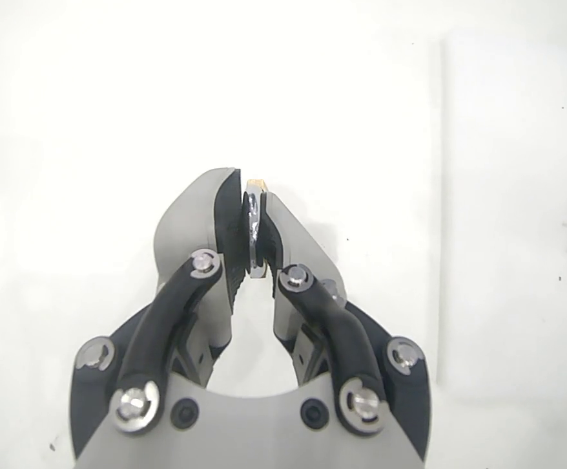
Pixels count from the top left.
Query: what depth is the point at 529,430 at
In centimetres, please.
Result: 18.0
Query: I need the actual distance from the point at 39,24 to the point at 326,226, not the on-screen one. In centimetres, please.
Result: 22.2
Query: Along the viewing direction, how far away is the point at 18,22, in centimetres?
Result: 16.5
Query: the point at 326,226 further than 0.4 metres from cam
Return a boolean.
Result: false
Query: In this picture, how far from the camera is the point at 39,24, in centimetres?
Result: 16.6
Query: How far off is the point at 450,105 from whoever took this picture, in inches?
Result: 6.9
